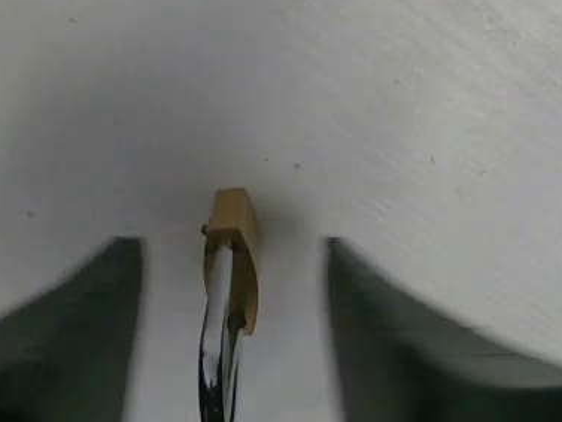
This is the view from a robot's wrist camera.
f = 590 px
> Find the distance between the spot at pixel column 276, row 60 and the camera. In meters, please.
0.144 metres
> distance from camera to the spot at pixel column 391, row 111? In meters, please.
0.150 metres
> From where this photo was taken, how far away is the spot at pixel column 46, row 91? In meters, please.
0.146 metres
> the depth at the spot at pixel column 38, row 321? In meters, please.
0.087 metres
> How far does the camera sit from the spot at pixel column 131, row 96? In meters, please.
0.147 metres
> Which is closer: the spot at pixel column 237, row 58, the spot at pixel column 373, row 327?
The spot at pixel column 373, row 327
